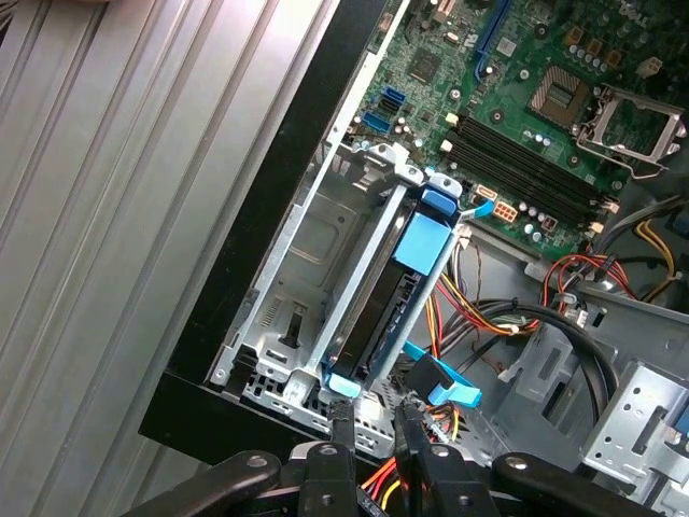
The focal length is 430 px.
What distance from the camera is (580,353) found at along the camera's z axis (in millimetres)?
295

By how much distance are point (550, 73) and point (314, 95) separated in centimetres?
25.9

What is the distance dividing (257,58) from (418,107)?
0.465 feet

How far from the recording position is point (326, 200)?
37.2 centimetres

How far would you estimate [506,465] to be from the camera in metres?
0.106

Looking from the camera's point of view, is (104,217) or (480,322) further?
(104,217)

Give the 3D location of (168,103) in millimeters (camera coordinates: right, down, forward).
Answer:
(-150, -136, 360)

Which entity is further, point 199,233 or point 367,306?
point 199,233

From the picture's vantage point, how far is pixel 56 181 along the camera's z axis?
36.2 centimetres

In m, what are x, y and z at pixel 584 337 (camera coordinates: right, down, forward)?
(0.166, 0.051, 0.292)

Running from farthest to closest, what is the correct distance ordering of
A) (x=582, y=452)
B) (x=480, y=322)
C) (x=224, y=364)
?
(x=480, y=322) > (x=582, y=452) > (x=224, y=364)

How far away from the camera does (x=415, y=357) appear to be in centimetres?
27.5

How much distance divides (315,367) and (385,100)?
0.225m

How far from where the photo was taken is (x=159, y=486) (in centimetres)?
40.1

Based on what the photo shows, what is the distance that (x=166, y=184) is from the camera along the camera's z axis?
0.368 meters

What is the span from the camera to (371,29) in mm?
191

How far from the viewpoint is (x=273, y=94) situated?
363mm

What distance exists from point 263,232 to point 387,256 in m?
0.066

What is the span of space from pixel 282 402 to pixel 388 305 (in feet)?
0.241

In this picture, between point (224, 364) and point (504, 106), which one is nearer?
point (224, 364)

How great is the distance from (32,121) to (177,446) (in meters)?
0.313

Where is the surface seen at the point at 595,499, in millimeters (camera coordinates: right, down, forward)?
(54, 51, 90)

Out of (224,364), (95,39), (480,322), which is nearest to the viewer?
(224,364)
